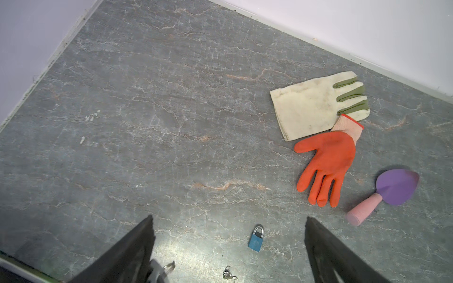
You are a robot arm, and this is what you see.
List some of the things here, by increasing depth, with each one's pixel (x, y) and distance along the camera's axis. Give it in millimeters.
1. blue padlock: [256, 240]; 325 mm
2. orange rubber glove: [335, 149]; 368 mm
3. purple garden trowel: [395, 186]; 371 mm
4. white and green glove: [312, 106]; 403 mm

